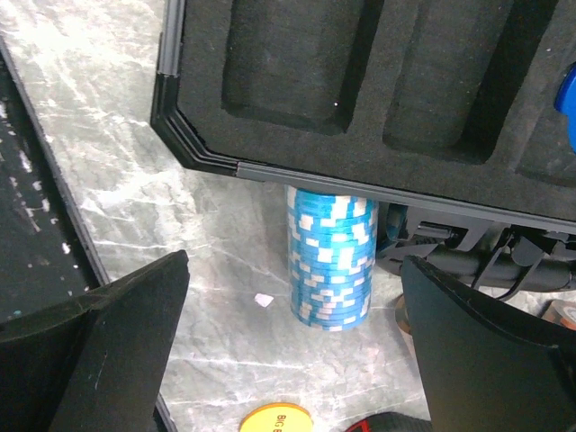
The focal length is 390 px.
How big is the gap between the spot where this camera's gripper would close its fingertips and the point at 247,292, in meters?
0.069

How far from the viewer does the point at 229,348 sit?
0.226 m

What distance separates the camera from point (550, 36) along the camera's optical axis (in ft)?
0.371

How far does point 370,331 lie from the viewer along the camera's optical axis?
9.15 inches

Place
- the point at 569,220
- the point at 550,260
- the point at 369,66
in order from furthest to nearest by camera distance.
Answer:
the point at 550,260, the point at 569,220, the point at 369,66

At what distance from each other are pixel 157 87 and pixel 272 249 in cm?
10.8

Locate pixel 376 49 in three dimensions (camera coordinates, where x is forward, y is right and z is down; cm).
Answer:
(11.0, 2.6, -4.8)

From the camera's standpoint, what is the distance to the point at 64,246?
7.29 inches

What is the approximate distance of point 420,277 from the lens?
12.3 cm

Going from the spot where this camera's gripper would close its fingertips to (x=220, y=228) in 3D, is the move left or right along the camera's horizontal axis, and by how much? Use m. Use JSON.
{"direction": "left", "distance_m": 0.034}

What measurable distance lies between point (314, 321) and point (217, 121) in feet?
0.332

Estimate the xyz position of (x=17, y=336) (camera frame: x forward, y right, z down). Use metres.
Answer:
(0.075, -0.050, 0.022)

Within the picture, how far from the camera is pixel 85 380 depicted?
8.5 centimetres

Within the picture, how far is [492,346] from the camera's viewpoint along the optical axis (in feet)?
0.246

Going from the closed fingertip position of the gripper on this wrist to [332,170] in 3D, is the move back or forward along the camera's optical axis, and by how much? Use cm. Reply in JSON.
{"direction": "back", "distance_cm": 2.3}

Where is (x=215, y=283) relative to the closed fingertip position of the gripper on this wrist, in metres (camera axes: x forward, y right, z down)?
(0.055, -0.039, 0.017)

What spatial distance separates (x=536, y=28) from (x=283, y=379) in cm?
21.8

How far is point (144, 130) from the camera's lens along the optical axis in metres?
0.166

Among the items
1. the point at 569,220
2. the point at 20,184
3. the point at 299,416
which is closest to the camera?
the point at 569,220

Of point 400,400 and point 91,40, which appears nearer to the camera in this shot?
point 91,40

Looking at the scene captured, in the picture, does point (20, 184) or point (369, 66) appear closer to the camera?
point (369, 66)

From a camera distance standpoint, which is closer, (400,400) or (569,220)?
(569,220)

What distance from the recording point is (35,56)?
15.0 cm

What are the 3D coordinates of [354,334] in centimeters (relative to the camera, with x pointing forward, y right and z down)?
(23.2, 4.0, 7.1)

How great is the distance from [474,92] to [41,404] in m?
0.154

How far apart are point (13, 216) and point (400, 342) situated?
0.709ft
